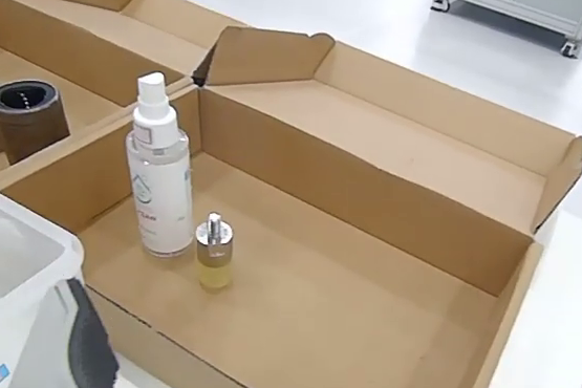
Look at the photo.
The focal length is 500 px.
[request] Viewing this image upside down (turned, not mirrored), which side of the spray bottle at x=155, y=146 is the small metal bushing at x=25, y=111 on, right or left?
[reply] Right.
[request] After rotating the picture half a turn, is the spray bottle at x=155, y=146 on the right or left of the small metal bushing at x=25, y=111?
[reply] Left.
